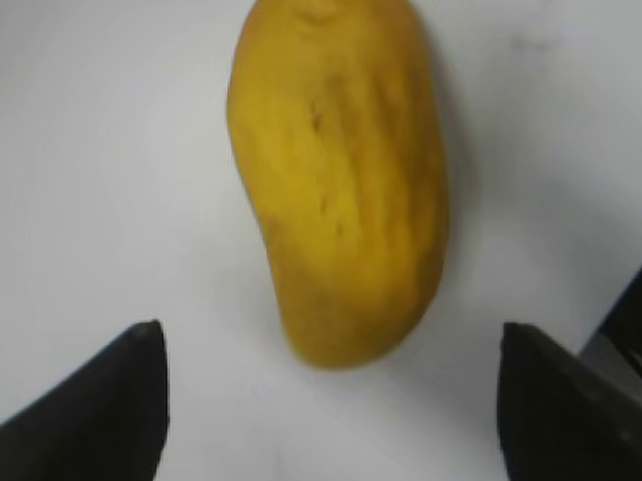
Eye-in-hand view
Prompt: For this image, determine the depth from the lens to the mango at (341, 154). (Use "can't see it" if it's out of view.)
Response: 157 millimetres

